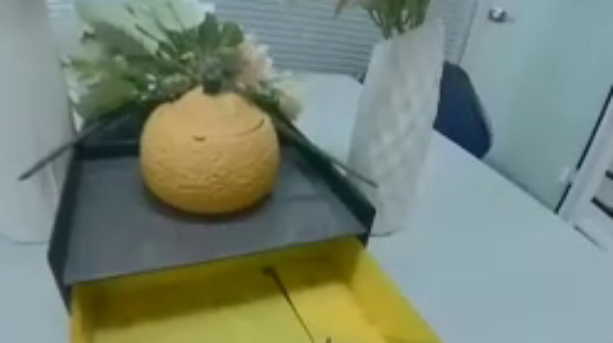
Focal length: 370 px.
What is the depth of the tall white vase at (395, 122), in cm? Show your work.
Real size ≈ 6.5 cm
Opposite edges: (356, 115), (431, 130)
Apparent size = √((431 − 356)² + (130 − 115)²) = 76 px
Depth = focal length × real size / apparent size = 370 × 6.5 / 76 = 31.6 cm
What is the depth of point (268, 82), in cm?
39.3
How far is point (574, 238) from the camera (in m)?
0.419
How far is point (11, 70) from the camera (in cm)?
21.4
